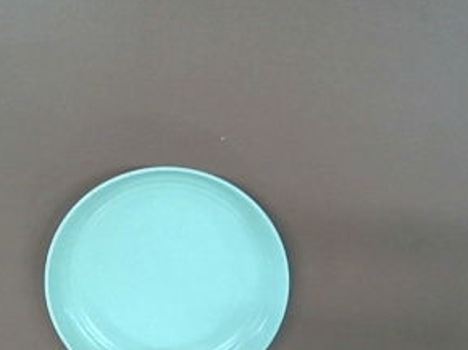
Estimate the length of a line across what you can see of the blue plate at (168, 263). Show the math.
Physical span ≈ 20.2 cm
Opposite edges: (45, 282), (288, 282)
Span in pixels = 288 - 45 = 243 px
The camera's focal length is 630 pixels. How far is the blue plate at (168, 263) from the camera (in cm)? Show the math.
Depth = focal length · physical span / span in pixels = 630 · 20.2 / 243 = 52.4 cm
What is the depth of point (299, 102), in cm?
49.5
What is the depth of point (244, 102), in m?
0.49
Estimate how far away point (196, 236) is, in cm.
52.1
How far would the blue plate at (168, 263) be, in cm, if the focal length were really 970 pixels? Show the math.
Depth = focal length · physical span / span in pixels = 970 · 20.2 / 243 = 80.6 cm
